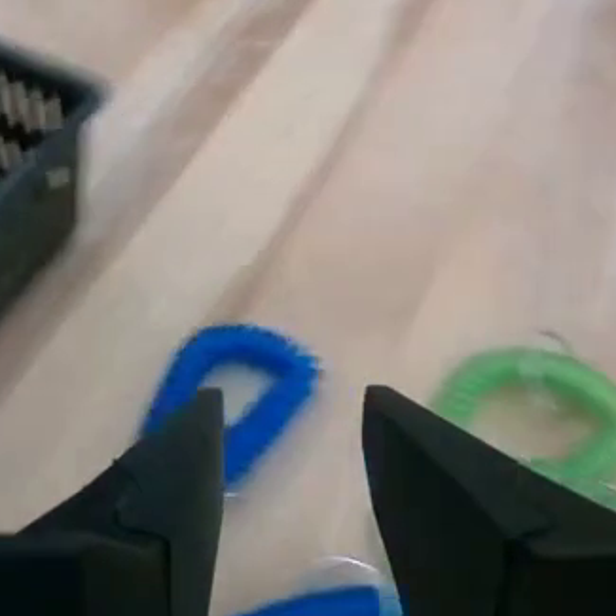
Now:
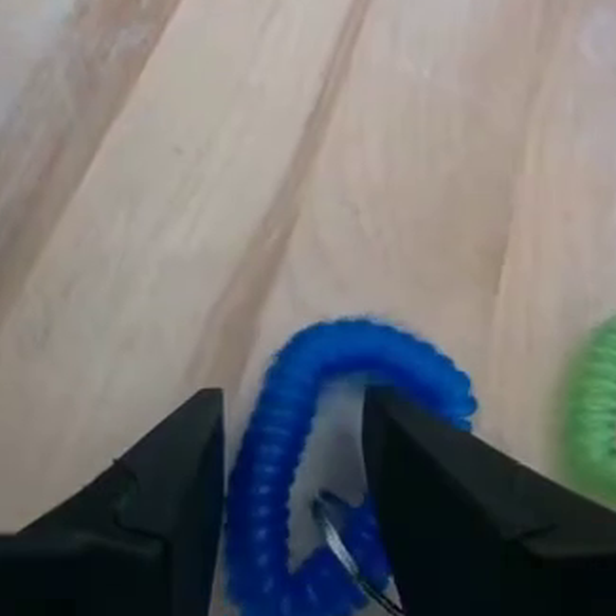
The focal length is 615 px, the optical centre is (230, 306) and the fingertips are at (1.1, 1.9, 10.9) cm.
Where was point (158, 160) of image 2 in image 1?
[186, 227]
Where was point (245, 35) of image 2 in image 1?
[262, 146]
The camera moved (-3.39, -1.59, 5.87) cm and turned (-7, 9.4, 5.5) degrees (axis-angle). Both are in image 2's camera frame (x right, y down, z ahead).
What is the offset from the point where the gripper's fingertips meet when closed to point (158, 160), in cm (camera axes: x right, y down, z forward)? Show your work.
Same point in image 1: (186, 227)
Lens distortion: small
Corrected for the turn = (186, 227) rotated by (7, -9.4, -5.5) degrees = (69, 156)
Disparity in x = 69 - 158 = -89 px
Pixels from centre = 69 - 230 = -161 px
Depth = (focal length * move right - pixels from centre * move ahead) / disparity = (615 * (-3.39) - (-161) * 5.87) / (-89) = (-2084.85 - (-945.07)) / (-89) = -1139.78 / (-89) = 12.8 cm
Right of the camera = (x - centre x) * depth / focal length = (158 - 230) * 12.8 / 615 = -1.5 cm
Down from the camera = (y - centre y) * depth / focal length = (160 - 306) * 12.8 / 615 = -3.0 cm
From the fingertips = (right, down, depth) - fingertips = (-1.5, -3.0, 12.8) - (1.1, 1.9, 10.9) = (-2.6, -4.9, 1.9) cm
If I closed now, would that point be between the fingertips? no
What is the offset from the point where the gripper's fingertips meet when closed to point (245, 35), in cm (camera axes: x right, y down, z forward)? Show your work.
Same point in image 1: (262, 146)
Lens distortion: small
Corrected for the turn = (262, 146) rotated by (7, -9.4, -5.5) degrees = (140, 64)
Disparity in x = 140 - 245 = -105 px
Pixels from centre = 140 - 230 = -90 px
Depth = (focal length * move right - pixels from centre * move ahead) / disparity = (615 * (-3.39) - (-90) * 5.87) / (-105) = (-2084.85 - (-528.3)) / (-105) = -1556.55 / (-105) = 14.8 cm
Right of the camera = (x - centre x) * depth / focal length = (245 - 230) * 14.8 / 615 = 0.4 cm
Down from the camera = (y - centre y) * depth / focal length = (35 - 306) * 14.8 / 615 = -6.5 cm
From the fingertips = (right, down, depth) - fingertips = (0.4, -6.5, 14.8) - (1.1, 1.9, 10.9) = (-0.7, -8.4, 3.9) cm
If I closed now, would that point be between the fingertips? no
